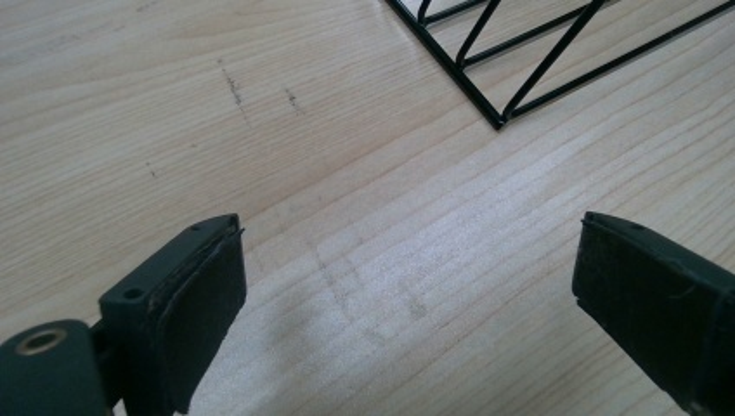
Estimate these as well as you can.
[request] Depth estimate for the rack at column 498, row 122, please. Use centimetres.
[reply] 15.3 cm
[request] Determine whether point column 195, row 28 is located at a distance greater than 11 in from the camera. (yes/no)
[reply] no
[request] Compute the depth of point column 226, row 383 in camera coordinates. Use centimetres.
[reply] 12.0 cm
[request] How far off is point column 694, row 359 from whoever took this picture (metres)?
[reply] 0.057 m
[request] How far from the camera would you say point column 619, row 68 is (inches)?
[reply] 6.6 in
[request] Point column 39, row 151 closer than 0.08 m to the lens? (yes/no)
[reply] no
